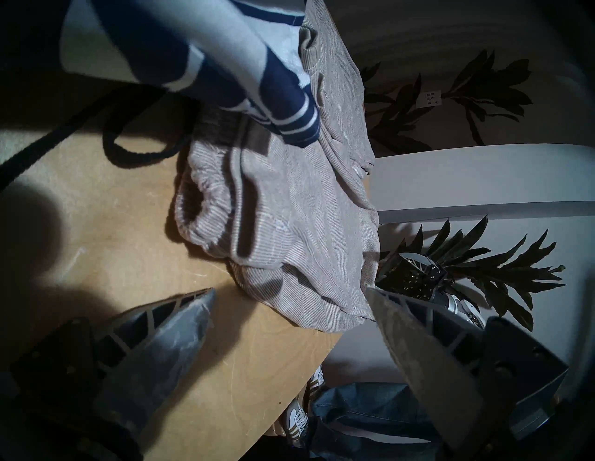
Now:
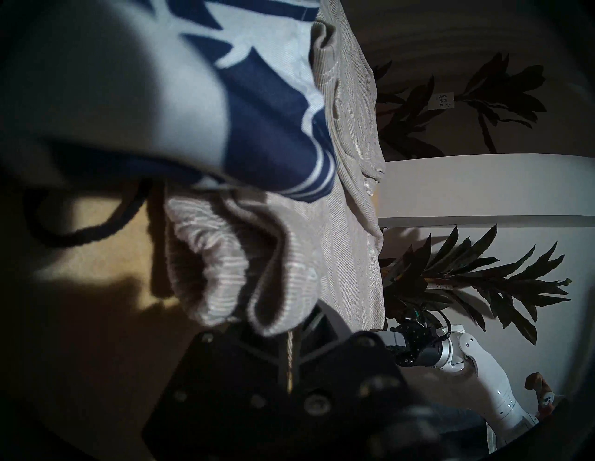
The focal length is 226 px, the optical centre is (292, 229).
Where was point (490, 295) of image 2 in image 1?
[484, 285]
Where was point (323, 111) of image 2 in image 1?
[310, 88]
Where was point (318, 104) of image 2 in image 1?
[306, 81]
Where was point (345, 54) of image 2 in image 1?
[332, 55]
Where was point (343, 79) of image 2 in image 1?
[329, 76]
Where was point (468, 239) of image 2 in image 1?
[460, 232]
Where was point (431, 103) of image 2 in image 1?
[419, 101]
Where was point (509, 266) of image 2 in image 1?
[501, 255]
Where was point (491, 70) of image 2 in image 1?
[476, 67]
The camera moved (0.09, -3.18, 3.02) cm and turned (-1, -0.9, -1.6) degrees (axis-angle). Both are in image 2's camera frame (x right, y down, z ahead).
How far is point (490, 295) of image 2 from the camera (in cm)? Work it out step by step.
Match in image 1: (484, 285)
Lens distortion: too large to triangulate
Depth by eye ≈ 89.0 cm
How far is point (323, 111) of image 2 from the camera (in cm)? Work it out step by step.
Match in image 1: (310, 88)
Lens distortion: too large to triangulate
Depth by eye ≈ 7.4 cm
